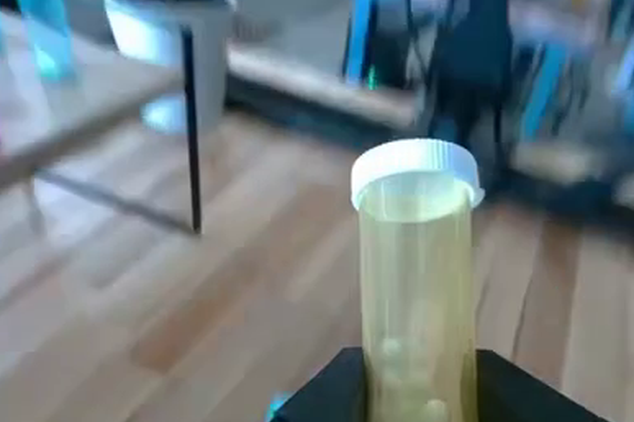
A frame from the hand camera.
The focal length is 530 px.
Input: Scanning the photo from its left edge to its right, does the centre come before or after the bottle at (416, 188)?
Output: before
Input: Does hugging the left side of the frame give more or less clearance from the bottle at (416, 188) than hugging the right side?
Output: more
